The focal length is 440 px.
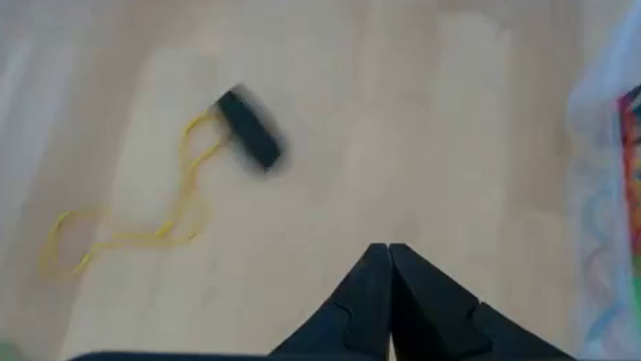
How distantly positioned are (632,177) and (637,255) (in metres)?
0.043

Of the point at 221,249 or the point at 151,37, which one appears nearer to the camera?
the point at 221,249

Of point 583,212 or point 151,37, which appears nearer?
point 583,212

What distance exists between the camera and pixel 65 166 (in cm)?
27.0

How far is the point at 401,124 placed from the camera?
270 millimetres

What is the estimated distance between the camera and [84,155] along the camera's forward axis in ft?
0.893

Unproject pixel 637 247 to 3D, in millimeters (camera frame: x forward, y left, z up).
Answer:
(218, -163, -34)

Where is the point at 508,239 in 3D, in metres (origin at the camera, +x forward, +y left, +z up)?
(0.247, -0.108, -0.034)

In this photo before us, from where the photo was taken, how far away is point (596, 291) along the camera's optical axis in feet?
0.751

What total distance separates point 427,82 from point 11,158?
263 millimetres

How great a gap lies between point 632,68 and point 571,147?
0.237 ft

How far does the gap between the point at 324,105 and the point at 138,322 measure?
0.165m

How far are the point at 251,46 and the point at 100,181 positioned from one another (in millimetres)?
126

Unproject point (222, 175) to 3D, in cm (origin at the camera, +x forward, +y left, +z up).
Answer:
(26.5, 5.8, 0.3)

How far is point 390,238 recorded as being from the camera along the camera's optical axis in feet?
0.819

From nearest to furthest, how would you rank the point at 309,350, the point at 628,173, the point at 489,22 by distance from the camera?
the point at 309,350 < the point at 628,173 < the point at 489,22

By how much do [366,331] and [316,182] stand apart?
199 millimetres

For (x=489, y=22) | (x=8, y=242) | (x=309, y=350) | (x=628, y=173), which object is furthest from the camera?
(x=489, y=22)

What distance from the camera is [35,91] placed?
0.287 meters

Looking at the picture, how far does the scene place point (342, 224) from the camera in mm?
253

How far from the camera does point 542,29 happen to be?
11.30 inches

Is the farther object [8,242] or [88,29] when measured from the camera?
[88,29]

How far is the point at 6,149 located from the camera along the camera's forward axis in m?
0.275
